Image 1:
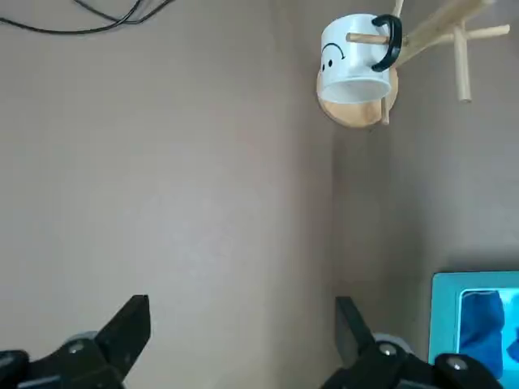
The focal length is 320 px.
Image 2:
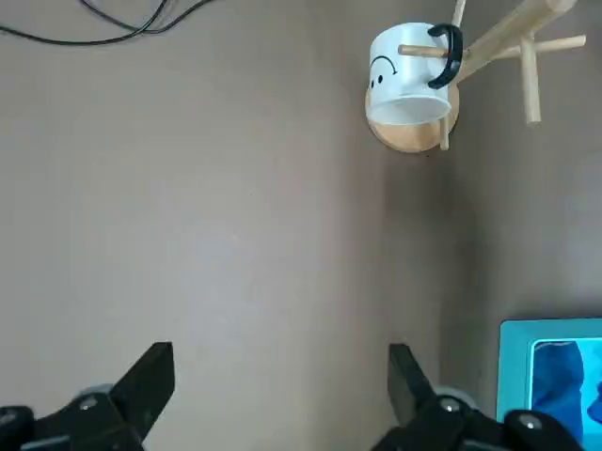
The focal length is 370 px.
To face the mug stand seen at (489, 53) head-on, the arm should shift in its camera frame up.
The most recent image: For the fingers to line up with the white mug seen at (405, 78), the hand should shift 11.2 cm right.
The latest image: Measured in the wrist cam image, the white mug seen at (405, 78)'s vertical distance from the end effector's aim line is 18.0 cm up.
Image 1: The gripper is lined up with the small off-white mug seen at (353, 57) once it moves 11.4 cm right and 19.1 cm up.
